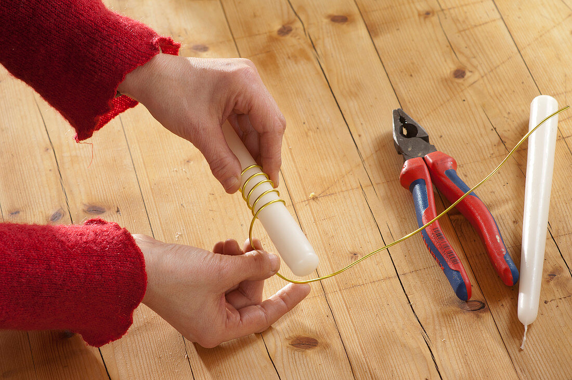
Q1. Find the true width of the wire cutting pliers.
(A) 104 mm
(B) 13 mm
(C) 26 mm
(D) 52 mm
A1. D

Q2. Is the wire cutting pliers the larger one, or is the white taper candle on table at column 535, row 206?
(A) the wire cutting pliers
(B) the white taper candle on table
A2. B

Q3. Compute the depth of the white taper candle on table at column 535, row 206 in camera coordinates.
(A) 190 mm
(B) 343 mm
(C) 106 mm
(D) 617 mm
A3. D

